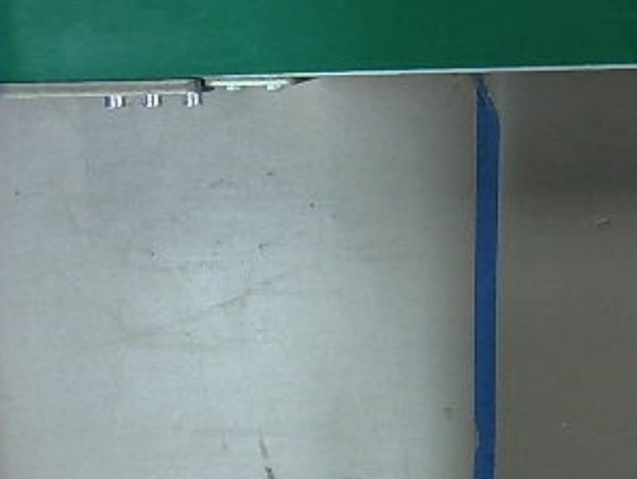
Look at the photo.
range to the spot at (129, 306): 0.463 m
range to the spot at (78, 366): 0.471 m
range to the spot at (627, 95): 0.423 m
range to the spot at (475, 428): 0.457 m
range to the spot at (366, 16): 0.356 m
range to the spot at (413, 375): 0.456 m
